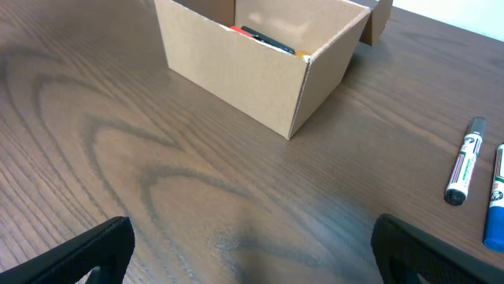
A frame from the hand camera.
**Question:** Check the distance from my fingertips to the white marker at pixel (457, 189).
**Answer:** 0.239 m

